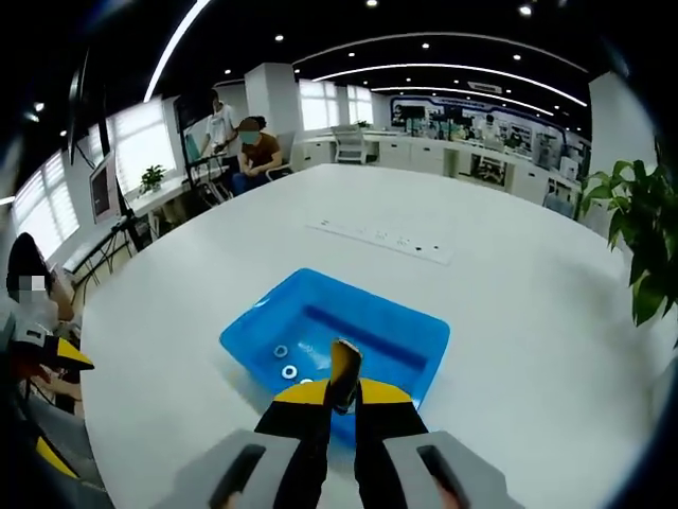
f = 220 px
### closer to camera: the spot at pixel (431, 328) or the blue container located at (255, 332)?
The spot at pixel (431, 328).

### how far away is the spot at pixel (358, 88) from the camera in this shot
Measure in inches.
164.8 inches.

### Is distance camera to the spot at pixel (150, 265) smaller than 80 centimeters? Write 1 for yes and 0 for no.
1

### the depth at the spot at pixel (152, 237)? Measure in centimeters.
131.1 centimeters.

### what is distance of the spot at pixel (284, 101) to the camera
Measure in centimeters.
304.5 centimeters.

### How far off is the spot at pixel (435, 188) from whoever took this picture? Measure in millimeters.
613 millimeters.

